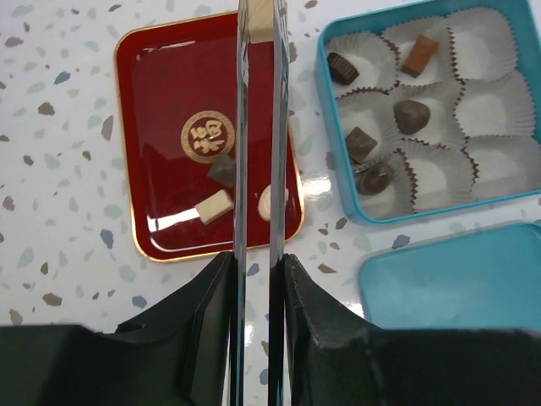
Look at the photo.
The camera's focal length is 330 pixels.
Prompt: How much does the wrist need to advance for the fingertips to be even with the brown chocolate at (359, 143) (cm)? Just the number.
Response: 17

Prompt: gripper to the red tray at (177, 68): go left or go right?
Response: left

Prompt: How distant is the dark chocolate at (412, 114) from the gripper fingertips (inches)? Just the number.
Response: 9

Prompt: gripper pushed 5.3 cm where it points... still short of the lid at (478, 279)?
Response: yep

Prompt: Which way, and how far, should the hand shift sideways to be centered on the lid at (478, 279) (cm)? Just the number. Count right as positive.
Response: 20

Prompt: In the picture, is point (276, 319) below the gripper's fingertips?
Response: yep

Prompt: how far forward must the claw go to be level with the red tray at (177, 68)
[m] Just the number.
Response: 0.26

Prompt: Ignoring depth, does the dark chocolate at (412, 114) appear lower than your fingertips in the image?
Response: nope

